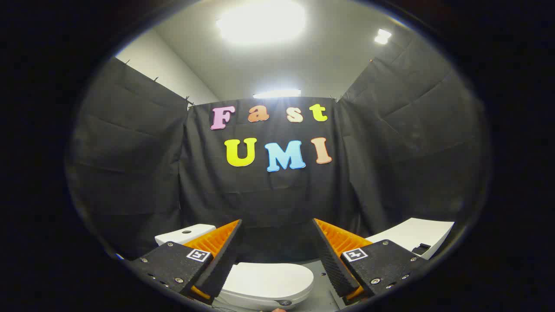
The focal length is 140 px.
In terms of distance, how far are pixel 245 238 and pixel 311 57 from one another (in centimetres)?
328.8

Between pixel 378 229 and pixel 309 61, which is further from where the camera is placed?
pixel 309 61

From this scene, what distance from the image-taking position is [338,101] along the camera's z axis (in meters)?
1.553

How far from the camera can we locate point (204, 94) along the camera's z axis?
2.486m

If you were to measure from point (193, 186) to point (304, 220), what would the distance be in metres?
1.065

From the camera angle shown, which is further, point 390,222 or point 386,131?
point 386,131

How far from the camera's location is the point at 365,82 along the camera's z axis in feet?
3.098

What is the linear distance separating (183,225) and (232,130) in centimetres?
124.7

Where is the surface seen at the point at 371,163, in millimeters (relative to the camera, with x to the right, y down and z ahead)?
(716, 14, 979)

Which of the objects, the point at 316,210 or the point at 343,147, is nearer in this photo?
the point at 316,210

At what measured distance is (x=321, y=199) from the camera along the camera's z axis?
1158mm

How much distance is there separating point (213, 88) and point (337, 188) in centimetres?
352.0

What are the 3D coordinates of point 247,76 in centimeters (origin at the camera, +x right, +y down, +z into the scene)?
(-73.9, -213.2, 249.5)

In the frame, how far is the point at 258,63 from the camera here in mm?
2099

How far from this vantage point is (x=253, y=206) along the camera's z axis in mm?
1134

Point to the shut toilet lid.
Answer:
[266, 279]

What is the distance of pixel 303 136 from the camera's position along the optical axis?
139.8 centimetres

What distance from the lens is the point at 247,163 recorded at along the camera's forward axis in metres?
1.278
